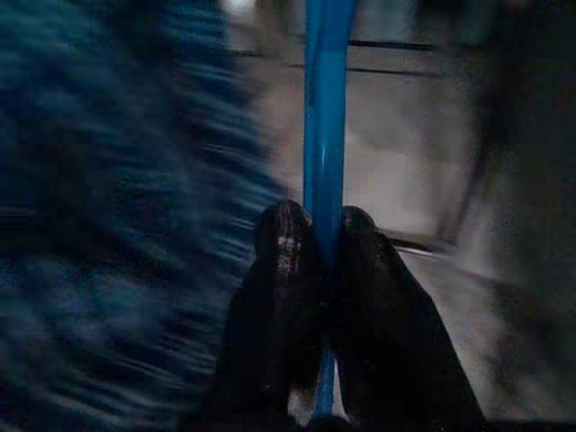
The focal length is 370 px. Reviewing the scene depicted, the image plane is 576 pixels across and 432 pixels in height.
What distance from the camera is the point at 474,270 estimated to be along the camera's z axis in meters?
0.792

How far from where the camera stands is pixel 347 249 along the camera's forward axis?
0.076 m

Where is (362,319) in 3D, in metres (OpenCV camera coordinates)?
(0.013, 0.019, 0.063)

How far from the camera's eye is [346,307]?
2.73 inches

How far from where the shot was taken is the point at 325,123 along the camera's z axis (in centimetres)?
7.4

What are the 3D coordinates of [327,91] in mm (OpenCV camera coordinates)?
(7, -24, 73)

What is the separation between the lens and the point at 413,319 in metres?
0.061

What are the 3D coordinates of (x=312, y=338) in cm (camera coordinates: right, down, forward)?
(0.4, 2.2, 6.2)

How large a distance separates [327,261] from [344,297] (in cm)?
1.0

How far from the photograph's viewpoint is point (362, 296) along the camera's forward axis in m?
0.065

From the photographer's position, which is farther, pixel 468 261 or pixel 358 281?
pixel 468 261

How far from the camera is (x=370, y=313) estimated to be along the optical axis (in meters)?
0.062

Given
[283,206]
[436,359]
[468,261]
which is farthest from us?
[468,261]

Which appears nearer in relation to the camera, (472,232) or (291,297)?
(291,297)

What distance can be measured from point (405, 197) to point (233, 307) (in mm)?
847

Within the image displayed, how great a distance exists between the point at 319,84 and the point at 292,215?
0.094ft

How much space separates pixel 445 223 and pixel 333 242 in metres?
0.828

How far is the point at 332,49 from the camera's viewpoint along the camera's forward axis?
0.235 ft

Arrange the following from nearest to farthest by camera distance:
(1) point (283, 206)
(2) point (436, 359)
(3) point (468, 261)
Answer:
(2) point (436, 359), (1) point (283, 206), (3) point (468, 261)

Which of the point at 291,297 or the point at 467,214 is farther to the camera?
the point at 467,214

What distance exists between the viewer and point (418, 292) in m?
0.067
